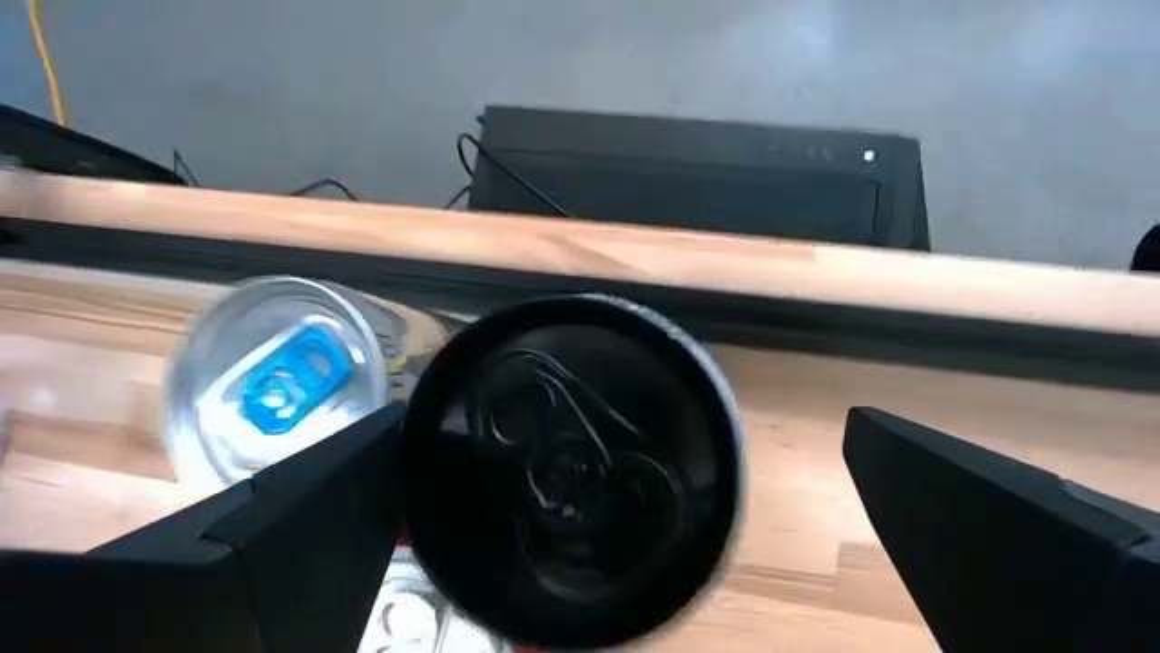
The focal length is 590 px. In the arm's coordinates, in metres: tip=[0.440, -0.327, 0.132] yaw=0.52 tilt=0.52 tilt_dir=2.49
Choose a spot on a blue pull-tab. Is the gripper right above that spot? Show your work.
Blue pull-tab: at (299, 374)
Where the gripper would land: (687, 408)
Offset right in the image ≈ -0.073 m
Offset up in the image ≈ 0.009 m
Image right, in the arm's axes = (cos(yaw), sin(yaw)) = (cos(0.52), sin(0.52)) = (0.868, 0.497)
Image up, in the arm's axes = (-sin(yaw), cos(yaw)) = (-0.497, 0.868)
Move = offset right × image right + offset up × image up = -0.073 × (0.868, 0.497) + 0.009 × (-0.497, 0.868) = (-0.068, -0.028) m
Target = tip + move = (0.440, -0.327) + (-0.068, -0.028) = (0.372, -0.355) m
Distance to move = √((-0.068)² + (-0.028)²) = 0.074 m
Lined up (within 0.02 m)? 0.074 ≥ 0.02, so no
